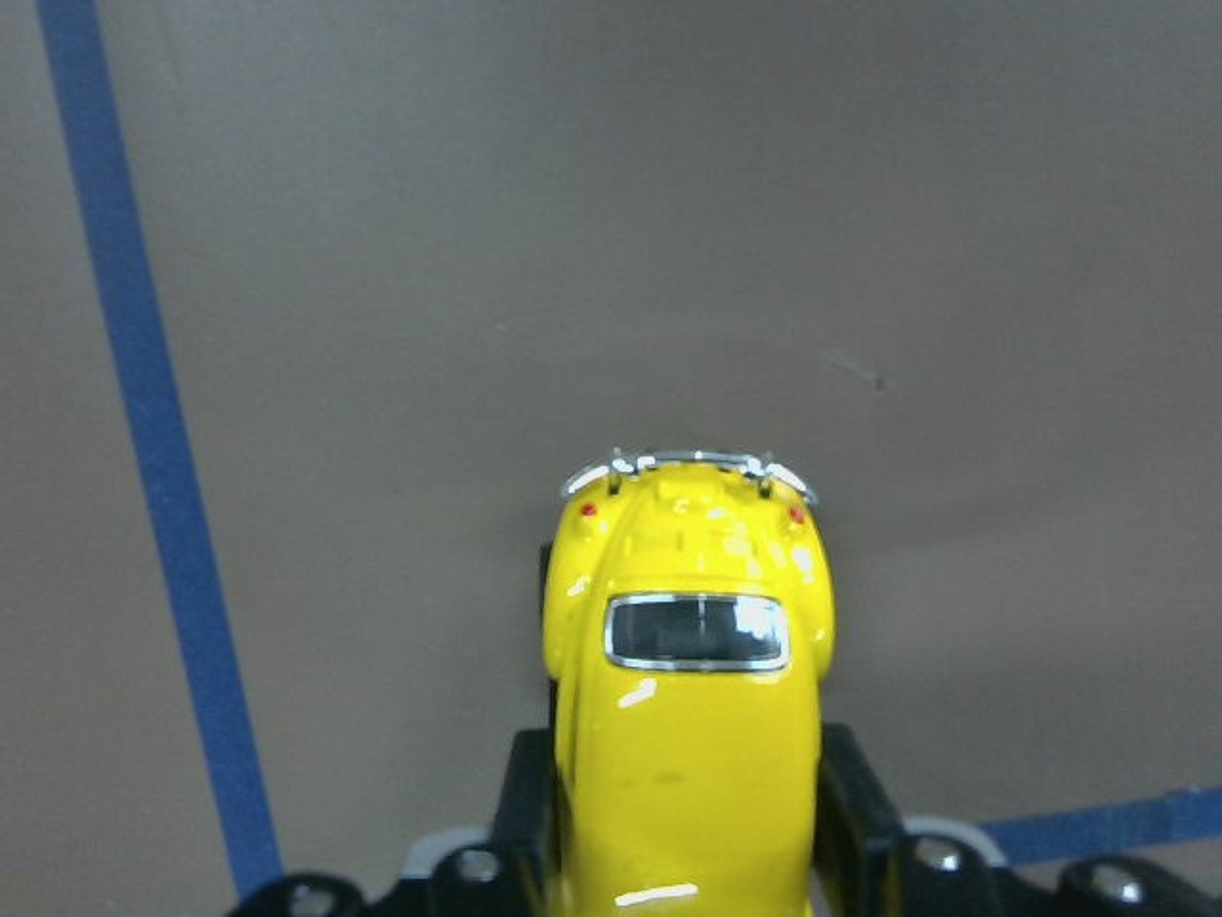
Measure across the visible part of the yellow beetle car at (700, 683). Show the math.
True size ≈ 3.9 cm
Opposite edges: (556, 683), (816, 683)
Apparent size = 816 − 556 = 260 px
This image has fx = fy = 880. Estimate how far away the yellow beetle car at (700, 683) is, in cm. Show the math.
Depth = focal length × true size / apparent size = 880 × 3.9 / 260 = 13.2 cm
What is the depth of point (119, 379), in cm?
16.1
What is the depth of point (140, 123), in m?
0.154
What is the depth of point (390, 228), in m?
0.156
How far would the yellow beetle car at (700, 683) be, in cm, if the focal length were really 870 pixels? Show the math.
Depth = focal length × true size / apparent size = 870 × 3.9 / 260 = 13.1 cm
